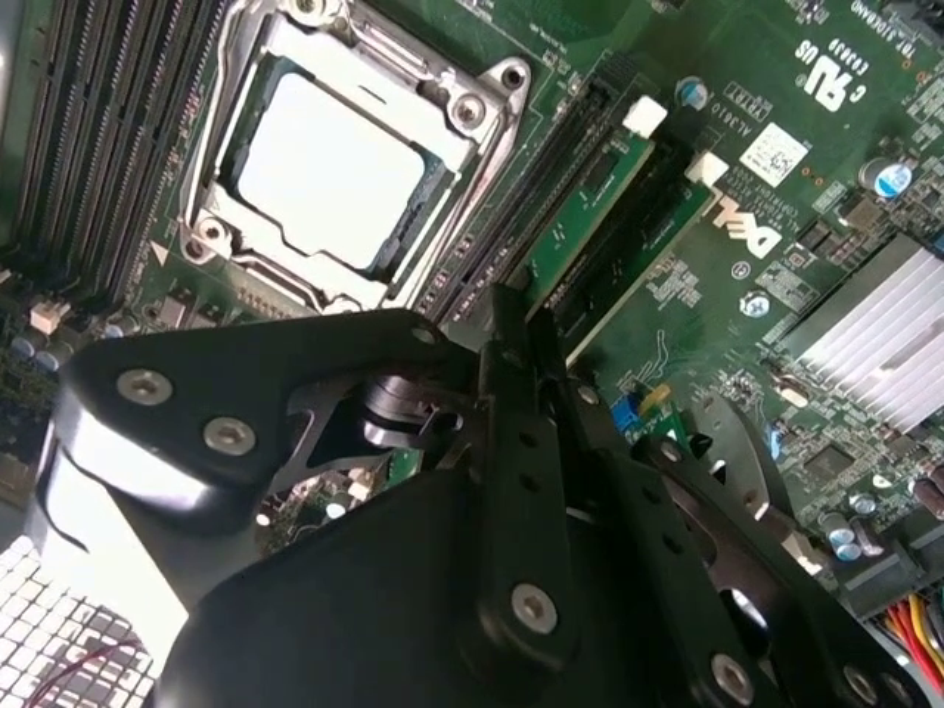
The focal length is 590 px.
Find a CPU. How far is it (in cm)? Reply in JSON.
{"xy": [334, 168], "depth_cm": 15.8}
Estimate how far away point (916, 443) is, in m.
0.186
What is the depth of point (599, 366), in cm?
18.6
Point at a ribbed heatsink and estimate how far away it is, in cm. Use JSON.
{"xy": [887, 331], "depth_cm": 15.8}
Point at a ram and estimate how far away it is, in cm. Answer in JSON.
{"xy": [599, 214], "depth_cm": 14.3}
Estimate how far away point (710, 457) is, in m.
0.146
